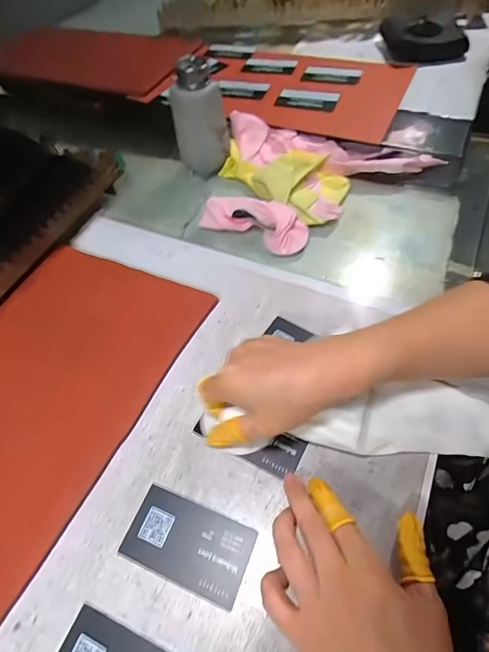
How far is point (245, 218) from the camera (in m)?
0.427
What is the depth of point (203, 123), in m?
0.462
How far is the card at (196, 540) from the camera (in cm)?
27.4
